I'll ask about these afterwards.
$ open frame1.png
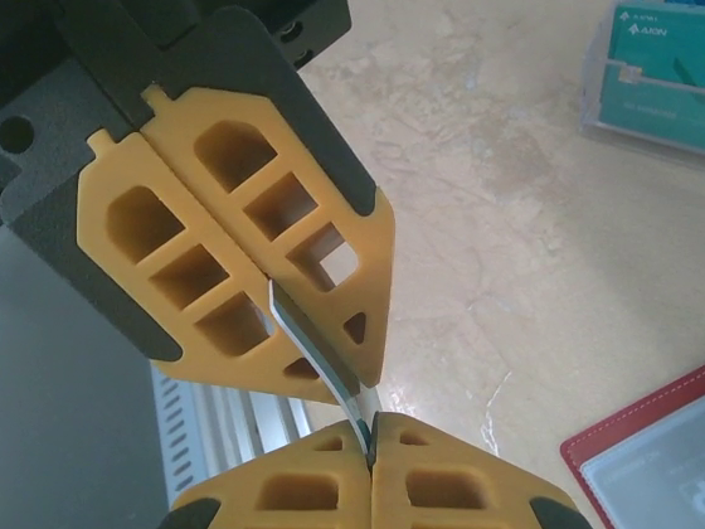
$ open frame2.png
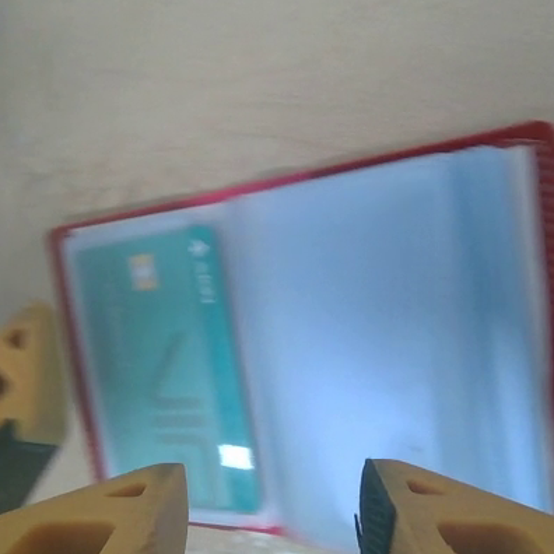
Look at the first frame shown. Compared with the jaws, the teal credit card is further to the right in the image.
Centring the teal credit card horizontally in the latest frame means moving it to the right.
